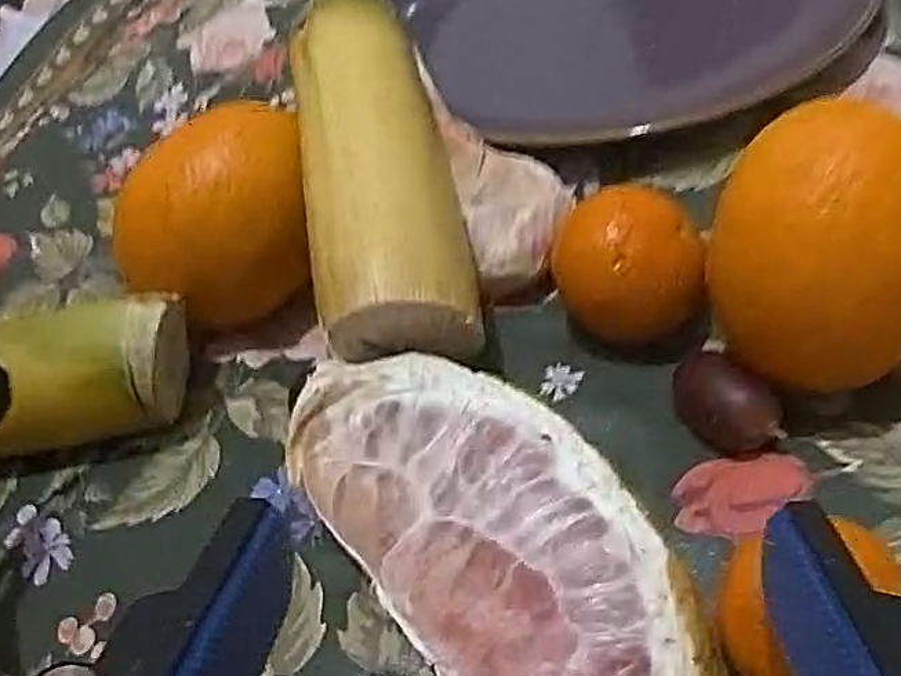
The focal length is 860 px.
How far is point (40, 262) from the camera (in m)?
0.262
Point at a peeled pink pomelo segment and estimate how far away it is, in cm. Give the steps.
Location: (519, 566)
Opposite edges: (416, 648), (653, 527)
Size in the image = sqrt((653 - 416)^2 + (648 - 527)^2) = 266 px
Real size ≈ 4.7 cm
Depth = focal length * real size / size in the image = 860 * 4.7 / 266 = 15.2 cm
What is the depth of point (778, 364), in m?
0.170
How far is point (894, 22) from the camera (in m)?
0.266
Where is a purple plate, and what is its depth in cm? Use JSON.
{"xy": [618, 6], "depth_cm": 30.8}
